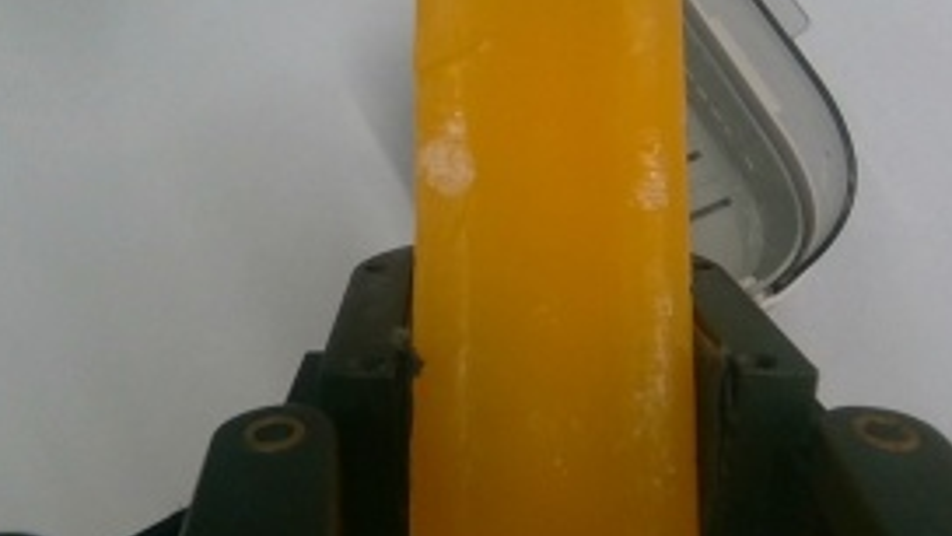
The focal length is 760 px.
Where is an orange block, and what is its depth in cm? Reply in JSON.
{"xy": [551, 303], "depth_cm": 7.9}
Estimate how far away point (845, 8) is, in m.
0.269
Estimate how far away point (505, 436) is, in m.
0.078
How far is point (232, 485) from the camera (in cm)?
6.5
